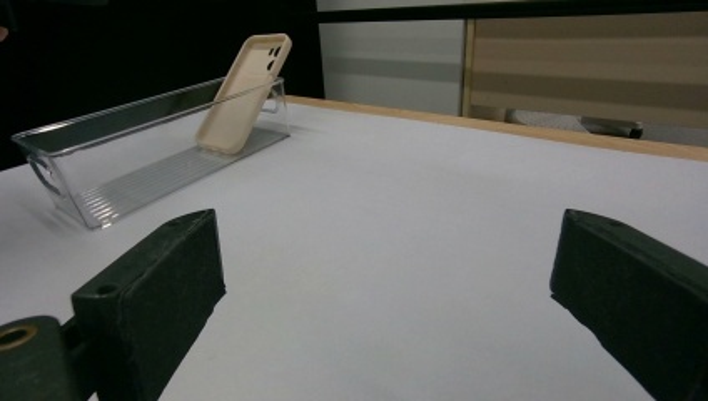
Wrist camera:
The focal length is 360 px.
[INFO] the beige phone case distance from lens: 40.5cm.
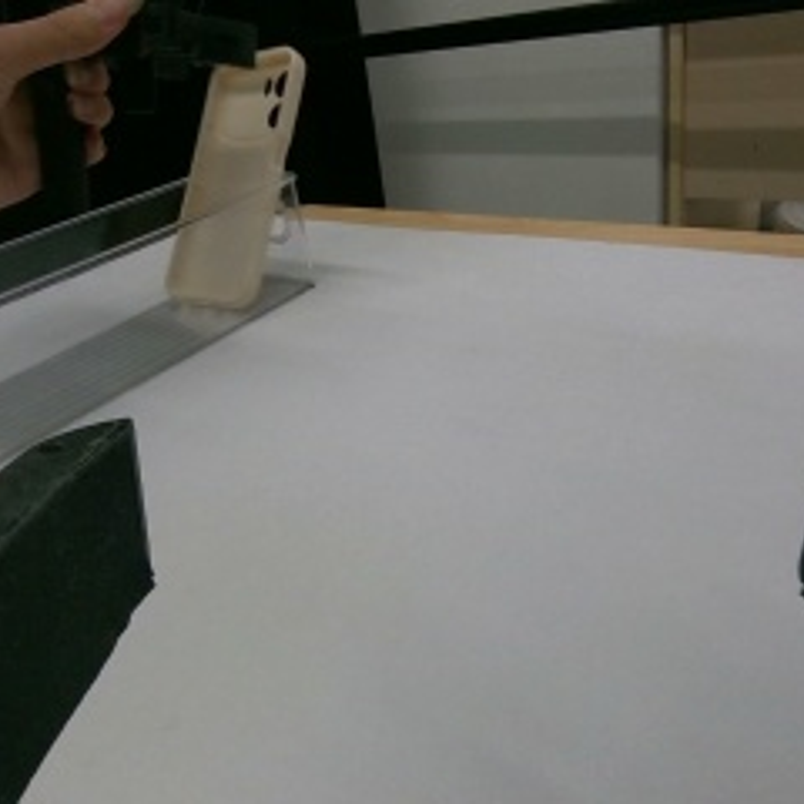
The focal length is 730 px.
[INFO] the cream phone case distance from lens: 43.4cm.
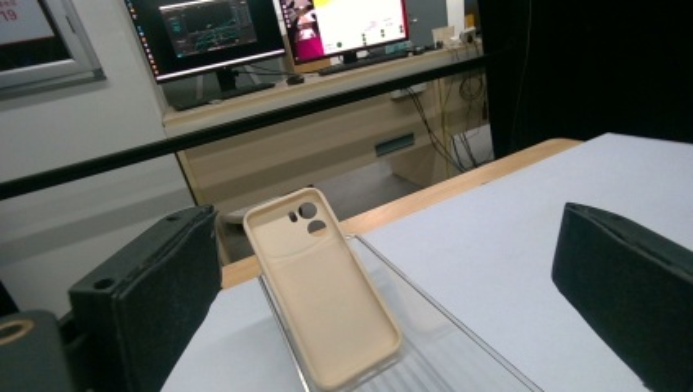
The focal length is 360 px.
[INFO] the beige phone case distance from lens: 29.3cm.
